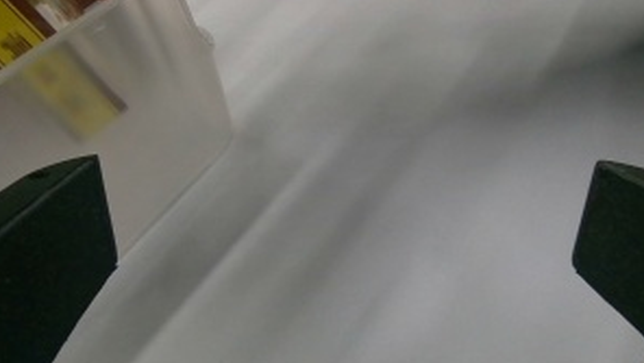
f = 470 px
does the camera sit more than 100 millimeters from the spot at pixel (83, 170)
No
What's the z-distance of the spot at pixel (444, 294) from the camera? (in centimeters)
It's about 16.0 centimeters away.
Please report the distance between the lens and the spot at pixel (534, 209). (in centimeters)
Roughly 17.6 centimeters.
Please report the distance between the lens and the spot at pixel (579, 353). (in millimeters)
The camera is 140 millimeters from the spot at pixel (579, 353).
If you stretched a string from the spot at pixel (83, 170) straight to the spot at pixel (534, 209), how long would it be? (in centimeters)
They're about 15.4 centimeters apart.
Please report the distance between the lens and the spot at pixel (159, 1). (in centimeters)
The spot at pixel (159, 1) sits about 15.4 centimeters away.
